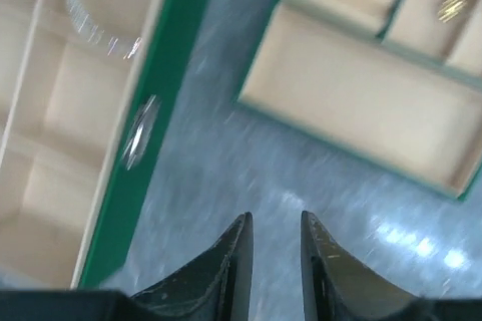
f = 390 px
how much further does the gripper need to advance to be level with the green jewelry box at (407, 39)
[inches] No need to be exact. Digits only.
5

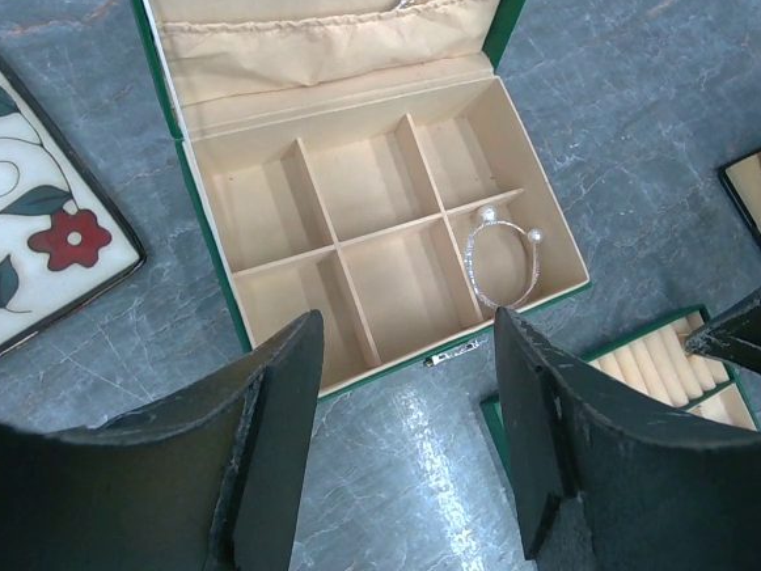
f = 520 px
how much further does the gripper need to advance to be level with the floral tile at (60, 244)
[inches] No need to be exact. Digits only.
5

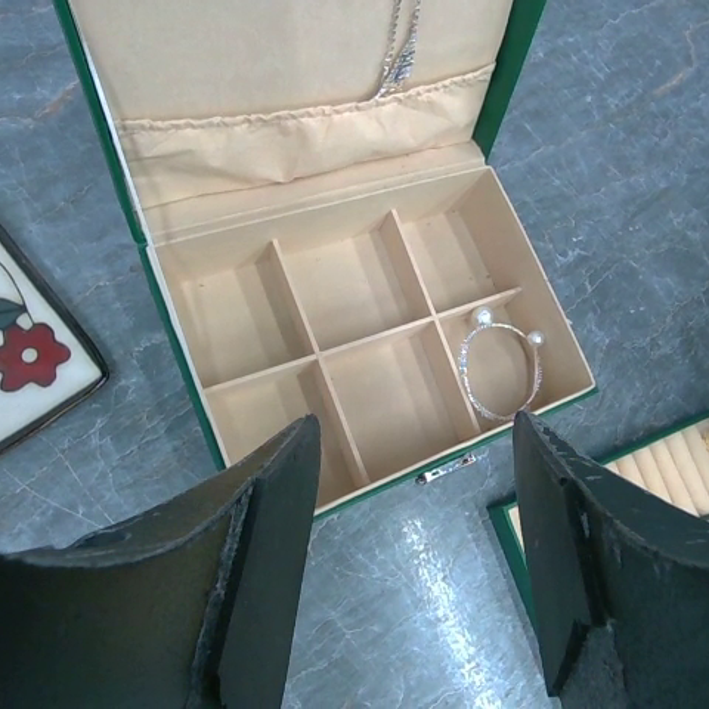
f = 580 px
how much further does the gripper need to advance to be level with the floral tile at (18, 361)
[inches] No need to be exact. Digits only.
5

